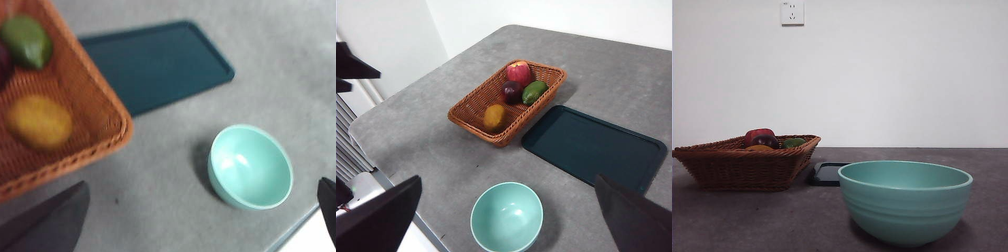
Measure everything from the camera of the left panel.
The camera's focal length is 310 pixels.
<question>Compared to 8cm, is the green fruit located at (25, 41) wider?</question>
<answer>No.</answer>
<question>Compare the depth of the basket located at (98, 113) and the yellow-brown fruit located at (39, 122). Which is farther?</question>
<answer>The basket.</answer>
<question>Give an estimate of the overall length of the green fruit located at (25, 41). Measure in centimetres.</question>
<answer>7.0cm.</answer>
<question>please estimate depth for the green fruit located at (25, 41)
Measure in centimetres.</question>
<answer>38.1cm.</answer>
